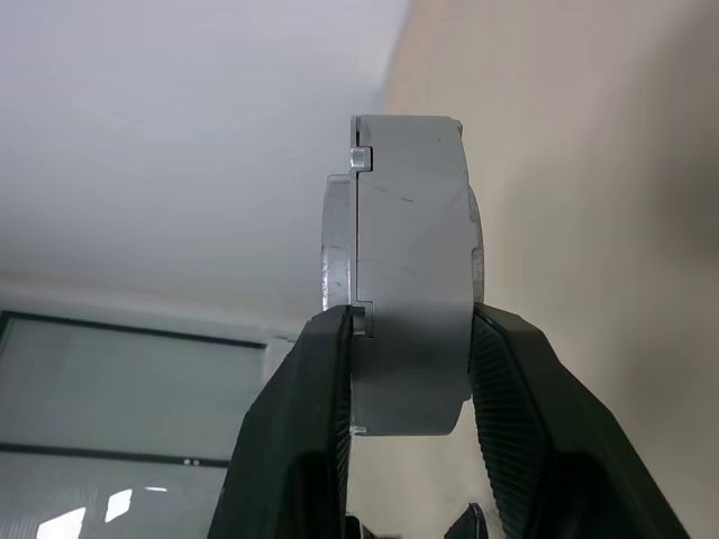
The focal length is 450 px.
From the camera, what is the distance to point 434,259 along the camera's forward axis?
0.091m

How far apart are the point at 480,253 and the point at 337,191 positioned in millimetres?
35

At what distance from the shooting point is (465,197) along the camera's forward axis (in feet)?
0.315

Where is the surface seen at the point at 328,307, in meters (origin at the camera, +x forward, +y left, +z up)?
(0.093, 0.005, -0.008)

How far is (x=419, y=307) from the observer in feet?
0.293

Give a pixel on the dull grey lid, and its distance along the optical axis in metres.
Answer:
[413, 282], 0.090 metres

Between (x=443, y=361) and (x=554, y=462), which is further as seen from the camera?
(x=443, y=361)

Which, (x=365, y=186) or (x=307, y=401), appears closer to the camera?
(x=307, y=401)

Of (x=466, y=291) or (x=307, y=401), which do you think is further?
(x=466, y=291)

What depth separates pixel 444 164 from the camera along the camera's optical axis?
10.1cm

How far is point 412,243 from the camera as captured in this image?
0.303 feet

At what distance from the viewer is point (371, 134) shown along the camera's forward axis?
10.7 cm

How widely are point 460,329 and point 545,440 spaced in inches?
1.19

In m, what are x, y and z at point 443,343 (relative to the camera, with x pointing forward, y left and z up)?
(0.090, -0.018, -0.015)

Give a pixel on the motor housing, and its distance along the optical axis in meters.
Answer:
(337, 271), 0.094 meters

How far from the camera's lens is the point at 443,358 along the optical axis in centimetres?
9.1

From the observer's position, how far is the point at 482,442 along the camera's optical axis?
82mm

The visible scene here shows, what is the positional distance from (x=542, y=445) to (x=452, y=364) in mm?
31

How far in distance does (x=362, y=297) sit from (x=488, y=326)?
0.082 ft
